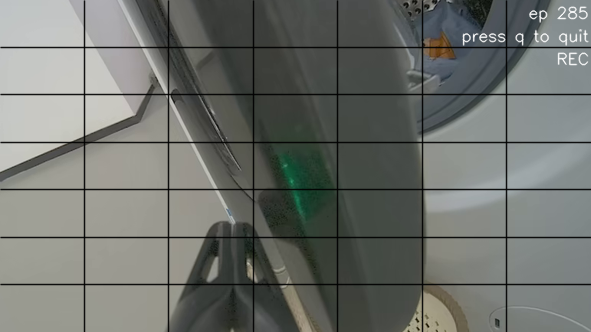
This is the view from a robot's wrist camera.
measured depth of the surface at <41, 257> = 36.4 inches
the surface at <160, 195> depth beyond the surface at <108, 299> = 11.3 inches
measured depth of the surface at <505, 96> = 11.6 inches
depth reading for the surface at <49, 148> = 60.2 inches
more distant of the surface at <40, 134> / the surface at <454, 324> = The surface at <40, 134>
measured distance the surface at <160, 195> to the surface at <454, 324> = 32.3 inches
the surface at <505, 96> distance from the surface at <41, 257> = 43.4 inches
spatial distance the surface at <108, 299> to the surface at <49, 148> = 45.1 inches
